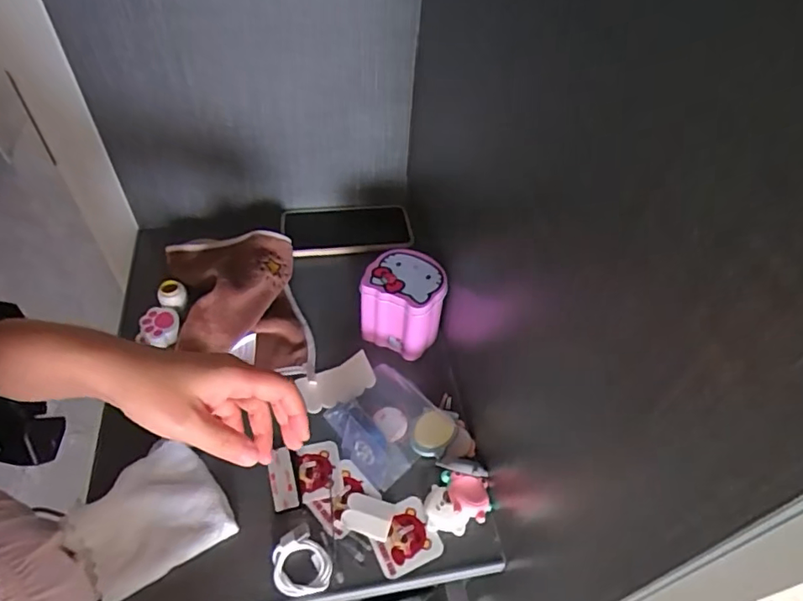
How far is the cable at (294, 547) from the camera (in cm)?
44.9
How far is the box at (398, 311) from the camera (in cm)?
59.2
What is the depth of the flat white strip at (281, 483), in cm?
49.9
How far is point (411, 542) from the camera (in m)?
0.476
